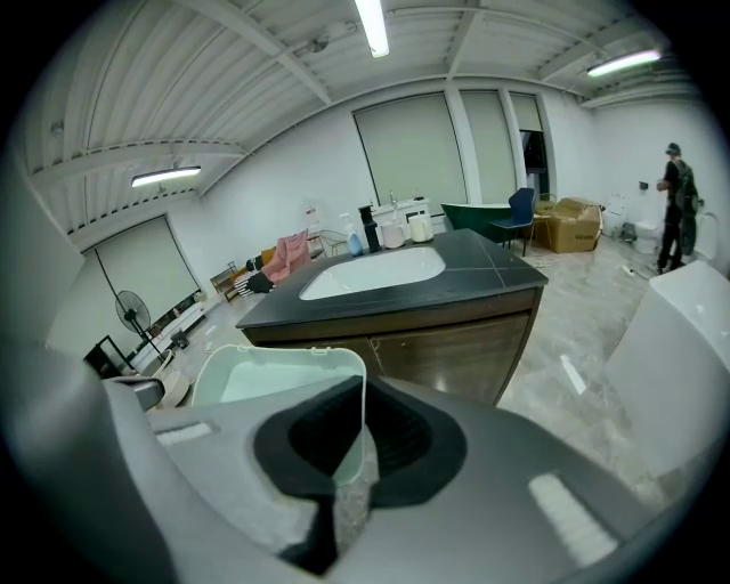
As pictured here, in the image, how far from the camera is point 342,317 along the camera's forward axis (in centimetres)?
35.7

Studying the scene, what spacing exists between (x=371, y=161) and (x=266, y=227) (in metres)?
2.448

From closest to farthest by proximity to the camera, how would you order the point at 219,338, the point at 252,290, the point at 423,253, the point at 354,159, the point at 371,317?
the point at 371,317, the point at 423,253, the point at 219,338, the point at 354,159, the point at 252,290

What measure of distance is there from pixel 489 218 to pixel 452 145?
1584 millimetres

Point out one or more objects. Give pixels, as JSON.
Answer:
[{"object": "person", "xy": [675, 205]}, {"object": "thin wall", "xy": [365, 403]}]

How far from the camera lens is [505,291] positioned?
27.1 centimetres

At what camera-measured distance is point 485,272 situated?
1.111 ft

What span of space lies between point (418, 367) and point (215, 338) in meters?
3.021

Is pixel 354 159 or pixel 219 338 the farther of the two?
pixel 354 159

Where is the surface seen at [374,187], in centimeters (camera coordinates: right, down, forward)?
(13.4, -181.4, 268.9)

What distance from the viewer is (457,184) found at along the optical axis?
2.497 m

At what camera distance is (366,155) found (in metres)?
2.469

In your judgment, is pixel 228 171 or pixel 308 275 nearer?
pixel 308 275

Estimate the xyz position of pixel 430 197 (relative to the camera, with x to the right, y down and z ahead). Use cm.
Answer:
(111.3, -166.4, 268.6)

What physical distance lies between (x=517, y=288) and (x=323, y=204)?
323.1cm

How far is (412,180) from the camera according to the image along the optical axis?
2593mm

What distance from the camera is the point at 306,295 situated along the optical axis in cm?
52.1

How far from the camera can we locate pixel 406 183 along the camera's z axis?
2624 millimetres
